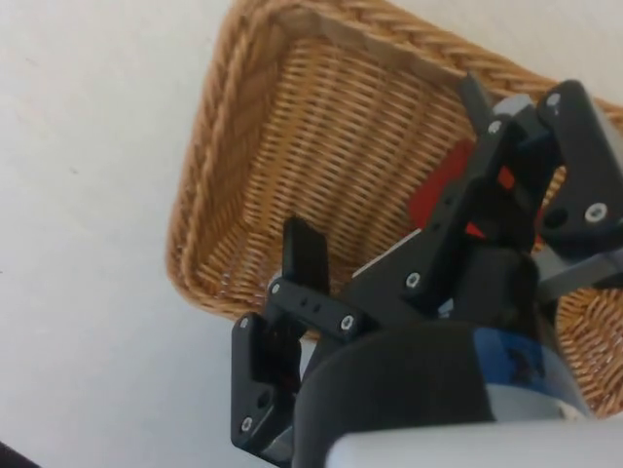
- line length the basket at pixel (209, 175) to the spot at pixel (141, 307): 18.1 cm
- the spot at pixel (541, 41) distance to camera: 30.8 cm
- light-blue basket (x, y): not in the image
